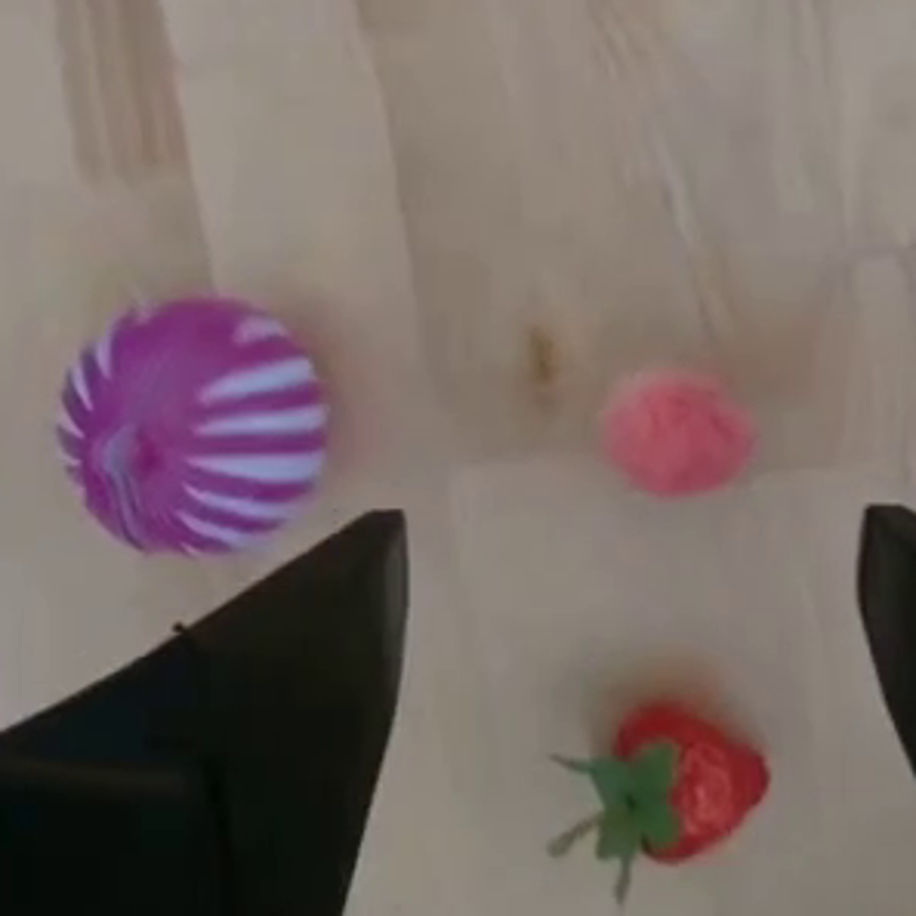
If the pink ball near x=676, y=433 were pushed sideways until it fit snugly against the small pink round toy fruit near x=192, y=420, which way would it travel in the photo, left or right?

Left.

Pushing the pink ball rightward: does that bring it nearer the image centre?

No.

From the camera's view, which of right or left makes the statement 'the small pink round toy fruit near x=192, y=420 lies to the ___ of the small strawberry near x=676, y=778' true?

Left.

Cropping away the half of the image with the small strawberry near x=676, y=778, which half would be kept, right or left?

Left.

